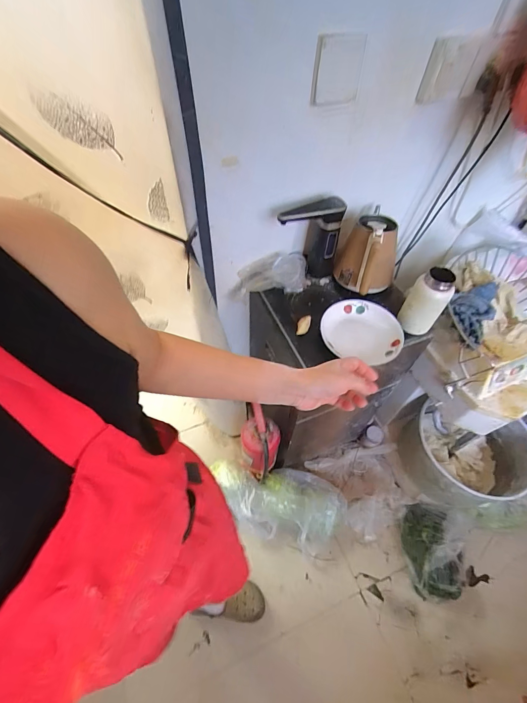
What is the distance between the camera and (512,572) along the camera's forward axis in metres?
1.151

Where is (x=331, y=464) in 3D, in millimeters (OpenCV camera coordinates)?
(272, 449, 1288)

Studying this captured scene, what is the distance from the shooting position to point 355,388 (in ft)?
1.466

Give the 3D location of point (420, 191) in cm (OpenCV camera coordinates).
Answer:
(41.4, -42.2, 85.6)

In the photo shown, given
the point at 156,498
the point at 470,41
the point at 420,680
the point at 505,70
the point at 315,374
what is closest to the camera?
the point at 156,498

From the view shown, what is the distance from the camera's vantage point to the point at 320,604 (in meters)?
1.103

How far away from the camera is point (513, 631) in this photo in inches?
41.66

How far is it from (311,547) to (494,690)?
2.095 ft

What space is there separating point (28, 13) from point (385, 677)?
1.692 metres

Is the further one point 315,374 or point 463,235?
point 463,235

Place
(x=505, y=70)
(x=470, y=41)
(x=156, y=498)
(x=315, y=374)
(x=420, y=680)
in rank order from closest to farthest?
1. (x=156, y=498)
2. (x=315, y=374)
3. (x=470, y=41)
4. (x=505, y=70)
5. (x=420, y=680)

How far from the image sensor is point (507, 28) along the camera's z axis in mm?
578

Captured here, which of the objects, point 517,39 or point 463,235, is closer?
point 517,39

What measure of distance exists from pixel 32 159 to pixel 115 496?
19.78 inches

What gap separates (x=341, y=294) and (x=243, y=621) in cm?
109.6

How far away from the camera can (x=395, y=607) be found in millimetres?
1104

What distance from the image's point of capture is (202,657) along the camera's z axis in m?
1.015

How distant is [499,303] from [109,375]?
0.943 metres

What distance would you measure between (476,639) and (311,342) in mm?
1153

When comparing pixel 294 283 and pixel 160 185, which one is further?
pixel 294 283

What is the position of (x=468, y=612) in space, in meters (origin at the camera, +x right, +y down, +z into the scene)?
(0.684, 0.869, 1.080)

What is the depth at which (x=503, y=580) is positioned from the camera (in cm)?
113.9

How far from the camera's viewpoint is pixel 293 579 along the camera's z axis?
114.5 centimetres
